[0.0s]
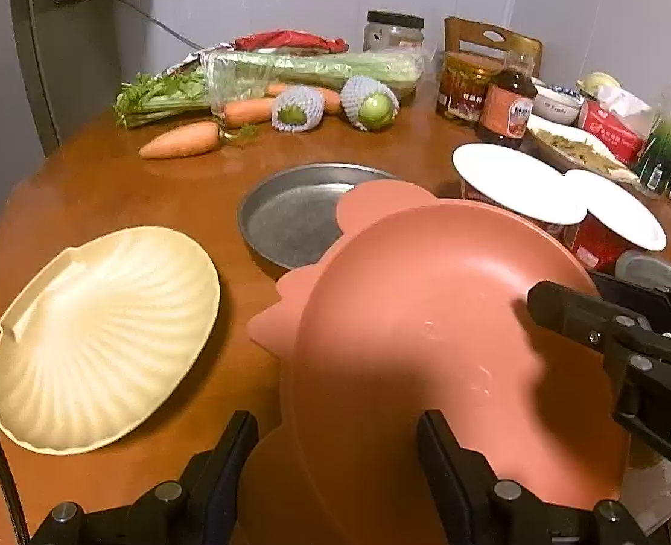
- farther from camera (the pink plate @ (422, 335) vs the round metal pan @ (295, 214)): The round metal pan
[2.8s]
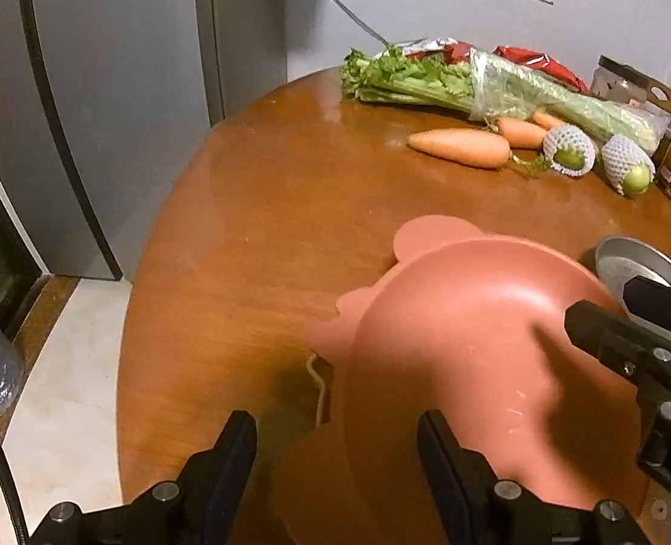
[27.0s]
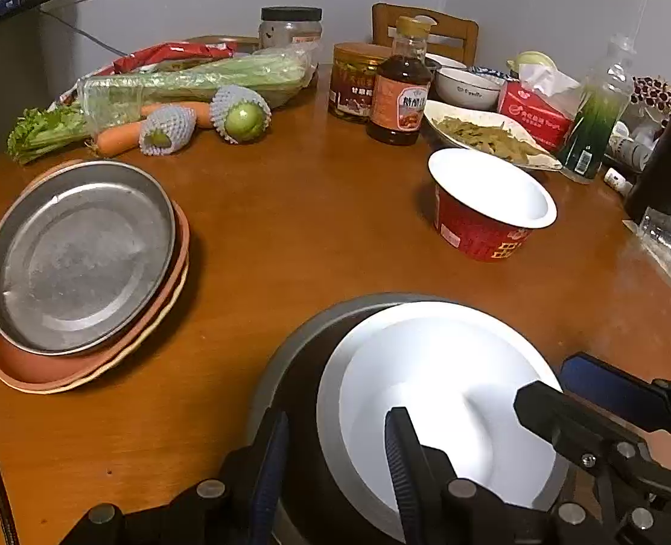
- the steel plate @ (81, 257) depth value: 20.2 cm
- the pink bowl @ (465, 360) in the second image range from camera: 14.7 cm
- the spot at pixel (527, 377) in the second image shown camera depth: 14.3 cm
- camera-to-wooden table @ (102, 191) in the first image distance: 30.8 cm
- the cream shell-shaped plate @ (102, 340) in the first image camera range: 17.9 cm
